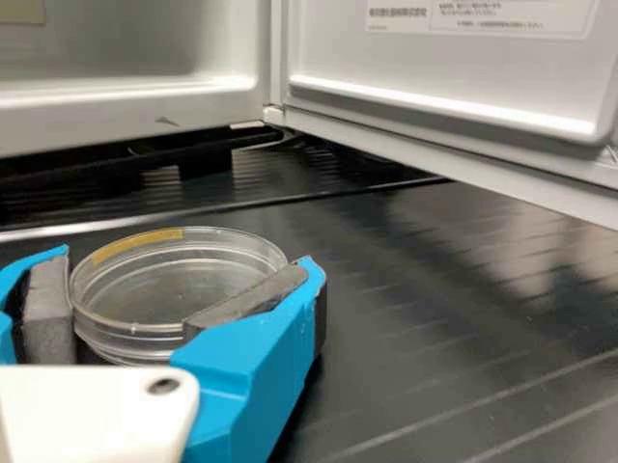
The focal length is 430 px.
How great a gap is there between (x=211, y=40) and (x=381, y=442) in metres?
0.422

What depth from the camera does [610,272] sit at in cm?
25.5

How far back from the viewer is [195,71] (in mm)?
480

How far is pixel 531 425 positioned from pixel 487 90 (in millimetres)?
175

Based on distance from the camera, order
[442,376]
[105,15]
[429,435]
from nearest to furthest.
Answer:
1. [429,435]
2. [442,376]
3. [105,15]

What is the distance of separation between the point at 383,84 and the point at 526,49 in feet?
0.339

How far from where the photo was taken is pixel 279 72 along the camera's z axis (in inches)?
16.06

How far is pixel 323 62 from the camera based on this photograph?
35.8 centimetres

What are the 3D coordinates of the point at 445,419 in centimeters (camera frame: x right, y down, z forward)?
(5.0, 6.8, 15.6)

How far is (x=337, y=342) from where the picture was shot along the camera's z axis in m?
0.192

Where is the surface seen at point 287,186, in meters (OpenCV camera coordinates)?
(-0.016, -0.036, 0.377)

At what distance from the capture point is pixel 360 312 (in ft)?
0.702

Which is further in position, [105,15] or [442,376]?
[105,15]

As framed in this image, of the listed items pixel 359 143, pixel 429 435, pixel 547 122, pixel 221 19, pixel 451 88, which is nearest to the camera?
pixel 429 435

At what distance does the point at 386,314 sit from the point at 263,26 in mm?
307

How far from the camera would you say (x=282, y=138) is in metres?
0.474

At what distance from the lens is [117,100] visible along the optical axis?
1.076ft

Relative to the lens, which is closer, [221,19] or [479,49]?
[479,49]

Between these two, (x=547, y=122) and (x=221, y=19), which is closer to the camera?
(x=547, y=122)

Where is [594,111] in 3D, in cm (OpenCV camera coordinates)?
(13.5, -5.5, 20.4)

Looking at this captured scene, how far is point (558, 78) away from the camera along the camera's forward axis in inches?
8.41

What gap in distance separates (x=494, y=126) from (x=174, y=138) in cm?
26.0

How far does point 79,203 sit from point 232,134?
156mm
